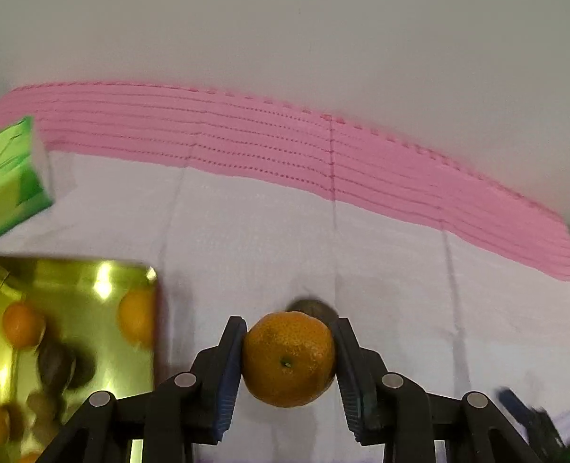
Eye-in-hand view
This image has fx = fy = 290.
Report the point-to-point distance between the spot at column 185, row 148 and the spot at column 179, row 299. Answer in metres. Answer: 0.16 m
Would the spot at column 208, row 158 be more than 0.37 m from the camera in this shot? (Y/N) Answer: N
Please report the distance between the lens and the spot at column 201, row 390. Answer in metres. Answer: 0.07 m
Which is closer to the camera if you compare the spot at column 179, row 299 and the spot at column 185, row 148? Answer: the spot at column 179, row 299
What depth would a depth sensor at the camera report for the spot at column 457, row 235? Answer in metres. Answer: 0.32 m
Judge whether the spot at column 348, row 143 lies more than 0.6 m away from the camera. (Y/N) Answer: N
How far is the spot at column 201, row 390 away from the spot at column 348, row 143? Answer in metres. Answer: 0.34 m
